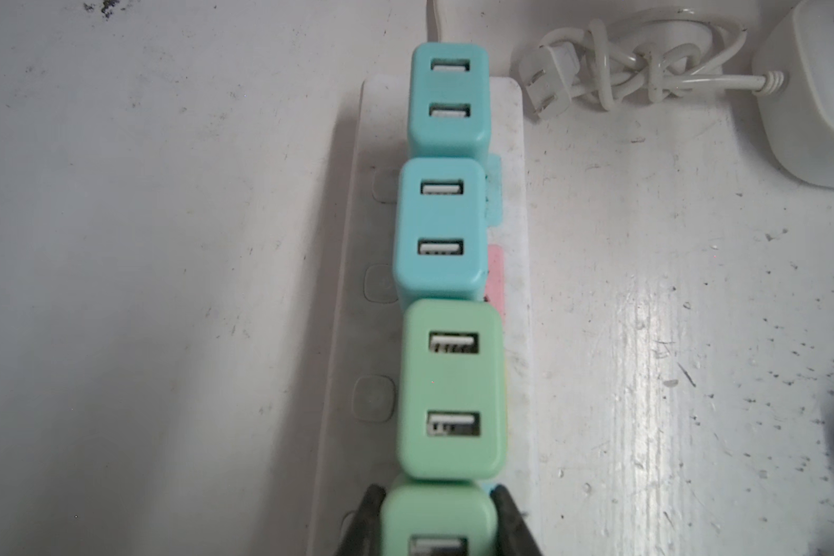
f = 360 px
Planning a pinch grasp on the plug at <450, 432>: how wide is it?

Measured across, the plug at <450, 432> comes to 25 mm.

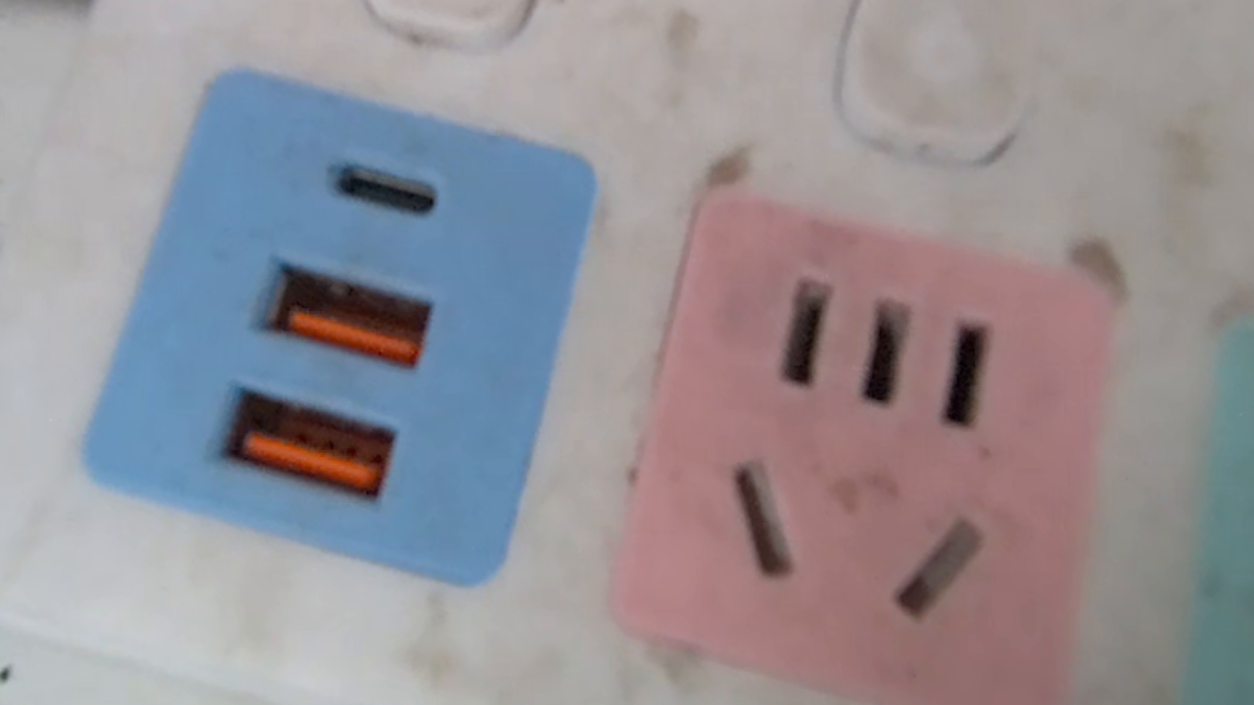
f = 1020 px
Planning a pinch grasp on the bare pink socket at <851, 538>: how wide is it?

Measured across, the bare pink socket at <851, 538> comes to 34 mm.

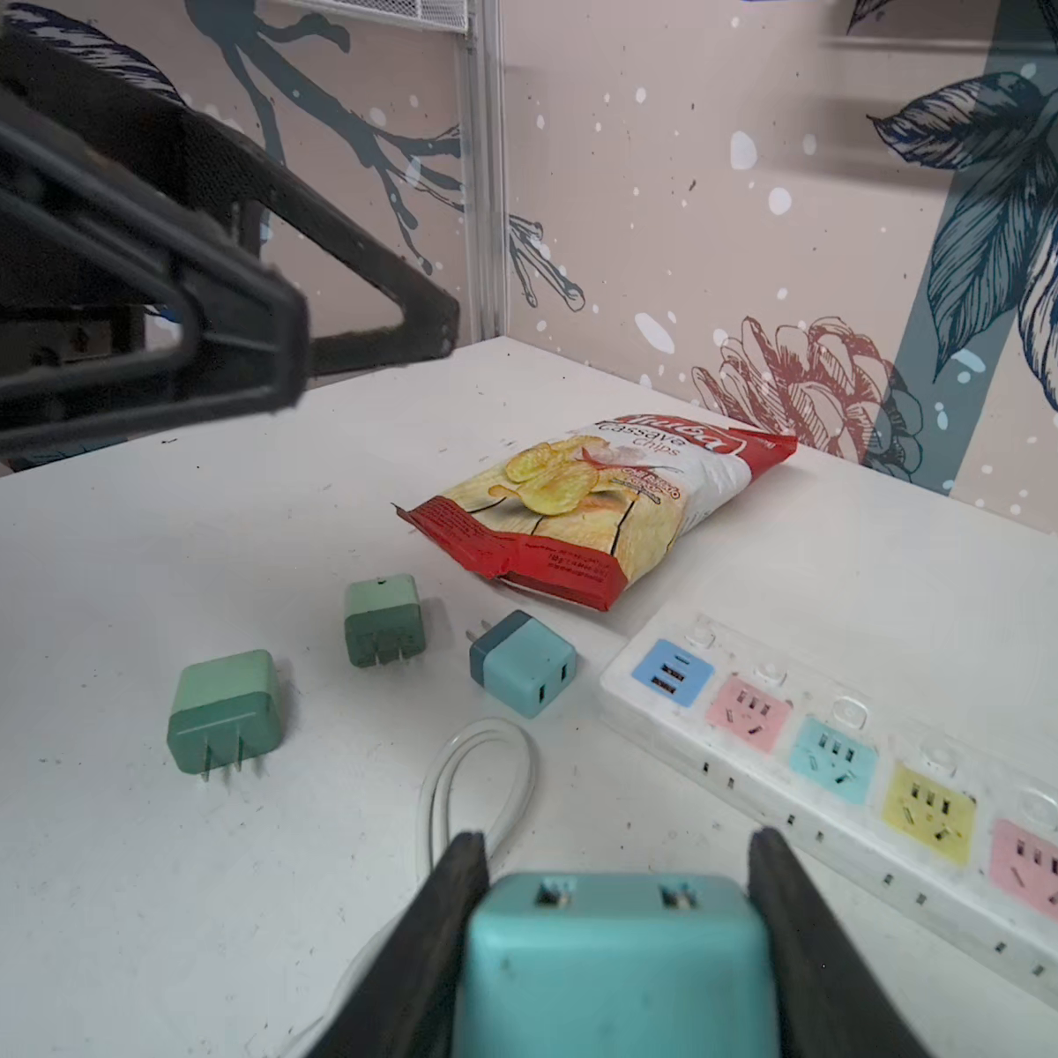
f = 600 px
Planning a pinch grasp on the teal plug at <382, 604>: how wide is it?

Measured across, the teal plug at <382, 604> comes to 40 mm.

